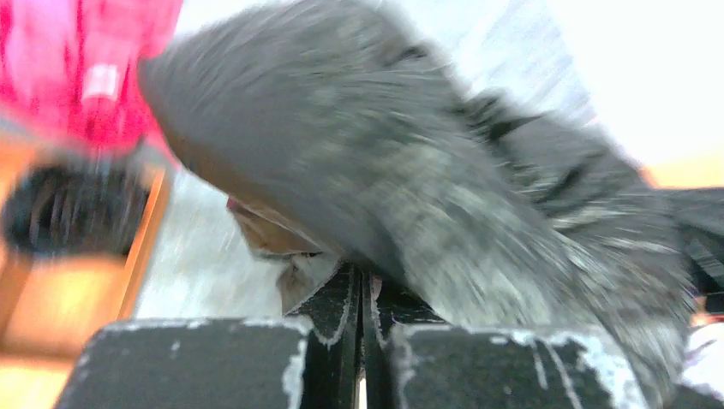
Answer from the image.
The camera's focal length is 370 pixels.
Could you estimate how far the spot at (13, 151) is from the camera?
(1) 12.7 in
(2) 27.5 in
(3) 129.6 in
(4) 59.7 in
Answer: 1
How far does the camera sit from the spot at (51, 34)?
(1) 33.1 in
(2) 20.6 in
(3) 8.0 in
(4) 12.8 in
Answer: 4
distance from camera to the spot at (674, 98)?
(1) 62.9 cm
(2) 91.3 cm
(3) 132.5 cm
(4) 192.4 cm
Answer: 1
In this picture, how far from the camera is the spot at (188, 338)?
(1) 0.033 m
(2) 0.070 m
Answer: 1
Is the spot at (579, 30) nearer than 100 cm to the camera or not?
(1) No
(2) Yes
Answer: 2
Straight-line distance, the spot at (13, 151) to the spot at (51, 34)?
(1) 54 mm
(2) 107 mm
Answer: 2
